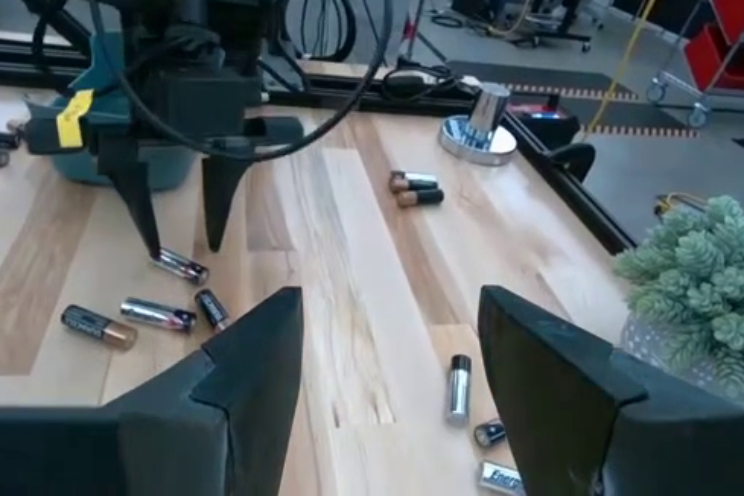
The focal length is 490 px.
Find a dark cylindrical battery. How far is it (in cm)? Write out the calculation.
Location: (79, 318)
Edge pixels: (63, 313), (134, 341)
Span in the image = √((134 − 63)² + (341 − 313)²) = 76 px
True span ≈ 5.1 cm
Depth = focal length × true span / span in the image = 490 × 5.1 / 76 = 32.9 cm
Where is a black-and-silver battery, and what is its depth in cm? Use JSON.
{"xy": [174, 262], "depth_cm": 37.3}
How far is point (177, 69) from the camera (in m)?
0.291
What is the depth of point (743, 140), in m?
3.411
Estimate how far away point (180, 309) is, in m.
0.338
